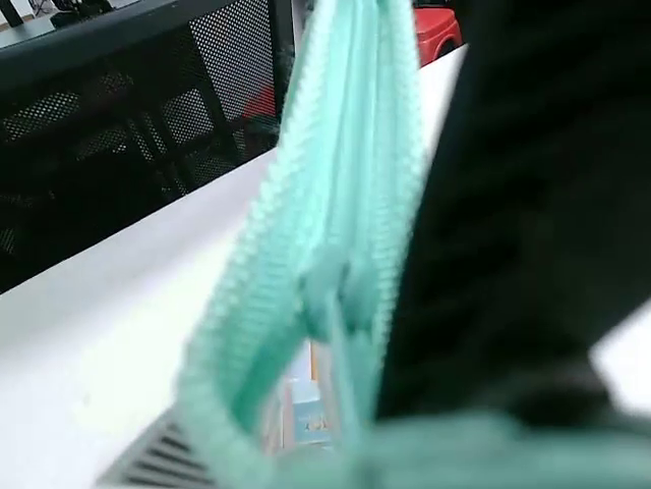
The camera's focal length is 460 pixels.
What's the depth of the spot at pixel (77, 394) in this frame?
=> About 318 mm.
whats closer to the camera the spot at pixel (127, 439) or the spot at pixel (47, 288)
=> The spot at pixel (127, 439).
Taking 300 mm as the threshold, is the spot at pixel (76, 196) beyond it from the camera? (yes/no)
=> Yes.
